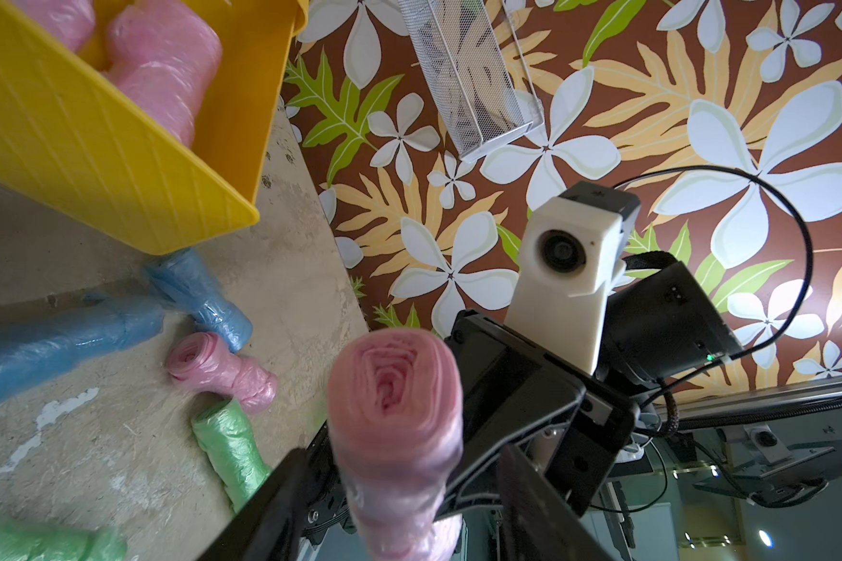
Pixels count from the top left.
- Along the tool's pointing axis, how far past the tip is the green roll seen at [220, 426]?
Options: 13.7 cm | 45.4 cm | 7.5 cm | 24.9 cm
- 13.7 cm
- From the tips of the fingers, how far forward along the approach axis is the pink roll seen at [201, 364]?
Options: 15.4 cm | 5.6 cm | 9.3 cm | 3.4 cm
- 15.4 cm
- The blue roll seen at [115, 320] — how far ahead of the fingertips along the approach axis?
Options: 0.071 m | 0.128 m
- 0.128 m
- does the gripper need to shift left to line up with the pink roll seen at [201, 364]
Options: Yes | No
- Yes
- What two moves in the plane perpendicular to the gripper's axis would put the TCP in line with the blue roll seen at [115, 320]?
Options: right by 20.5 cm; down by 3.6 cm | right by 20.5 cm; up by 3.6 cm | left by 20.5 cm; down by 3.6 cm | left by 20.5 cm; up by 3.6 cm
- left by 20.5 cm; down by 3.6 cm
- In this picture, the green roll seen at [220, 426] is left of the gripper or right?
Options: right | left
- left
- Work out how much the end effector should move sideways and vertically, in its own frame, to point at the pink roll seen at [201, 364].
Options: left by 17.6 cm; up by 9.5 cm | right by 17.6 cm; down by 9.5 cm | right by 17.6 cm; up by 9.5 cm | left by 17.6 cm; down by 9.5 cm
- left by 17.6 cm; down by 9.5 cm
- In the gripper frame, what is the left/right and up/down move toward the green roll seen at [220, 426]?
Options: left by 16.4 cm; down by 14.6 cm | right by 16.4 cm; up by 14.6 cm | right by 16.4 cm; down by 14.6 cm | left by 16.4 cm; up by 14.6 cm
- left by 16.4 cm; down by 14.6 cm
